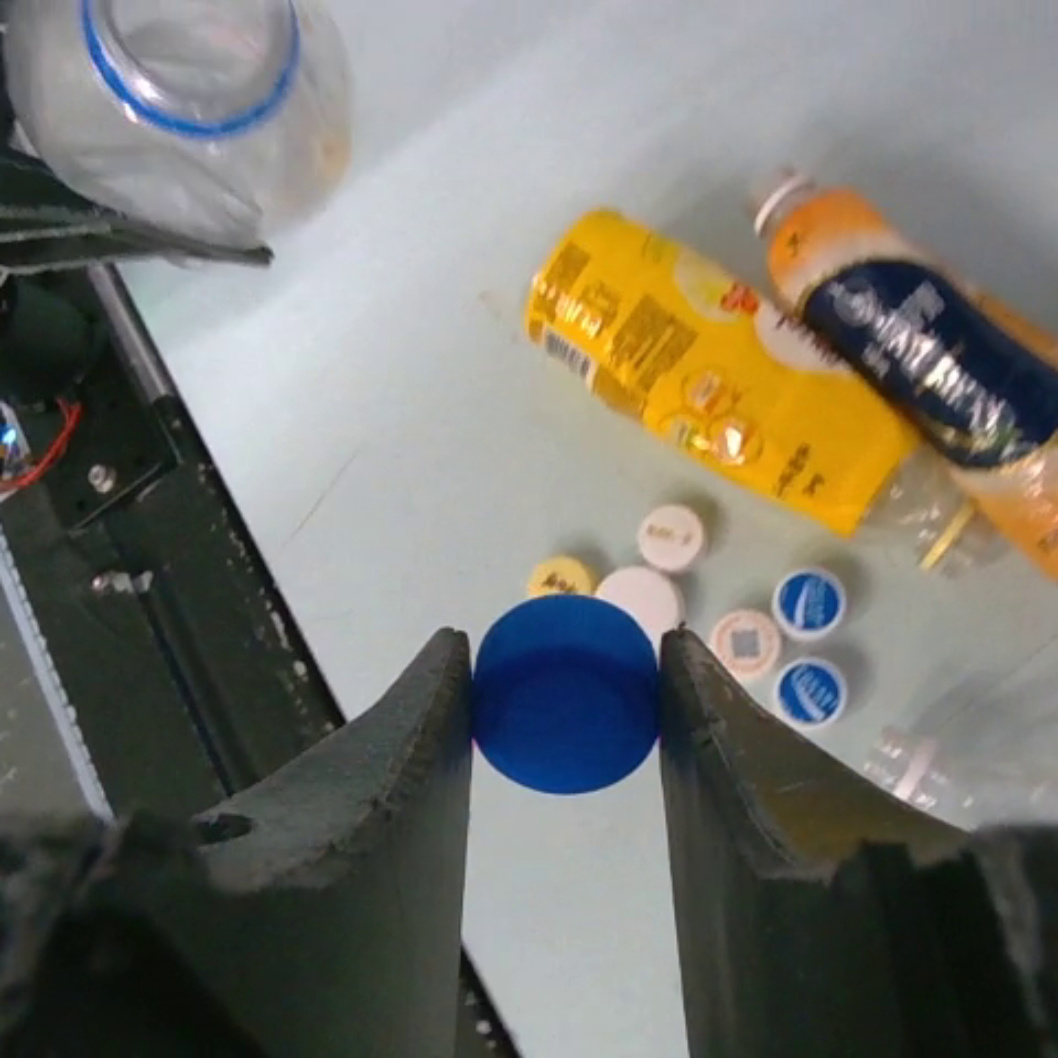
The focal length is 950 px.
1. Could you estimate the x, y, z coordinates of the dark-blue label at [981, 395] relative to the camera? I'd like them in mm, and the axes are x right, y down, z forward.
(153, -50, 354)
